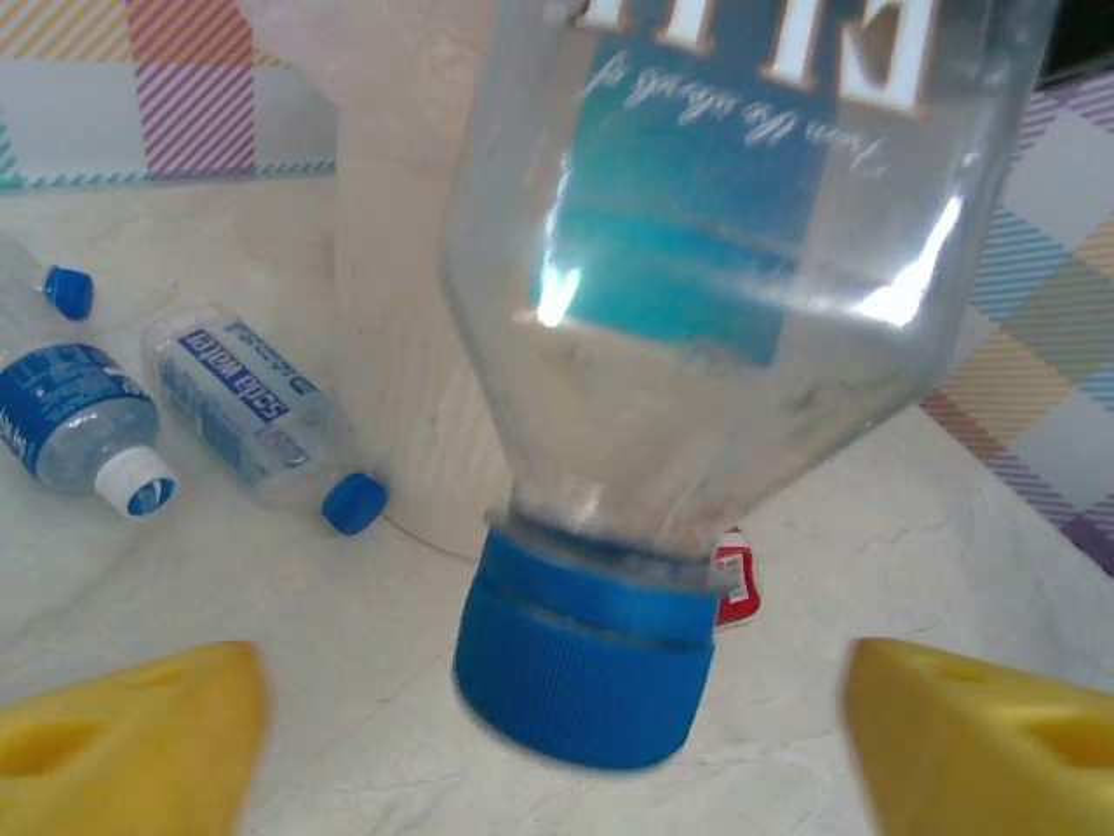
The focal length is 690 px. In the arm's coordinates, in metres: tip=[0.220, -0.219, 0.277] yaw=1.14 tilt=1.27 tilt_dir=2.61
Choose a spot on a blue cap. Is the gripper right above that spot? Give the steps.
Blue cap: pixel (583, 671)
Where the gripper would land: (552, 679)
Offset right in the image ≈ -0.002 m
Offset up in the image ≈ -0.008 m
Image right, in the arm's axes = (cos(yaw), sin(yaw)) = (cos(1.14), sin(1.14)) = (0.418, 0.909)
Image up, in the arm's axes = (-sin(yaw), cos(yaw)) = (-0.909, 0.418)
Move = offset right × image right + offset up × image up = -0.002 × (0.418, 0.909) + (-0.008) × (-0.909, 0.418) = (0.006, -0.005) m
New position = tip + move = (0.220, -0.219) + (0.006, -0.005) = (0.226, -0.224) m
Distance to move = √(0.006² + (-0.005)²) = 0.008 m
Lined up (within 0.02 m)? 0.008 < 0.02, so yes
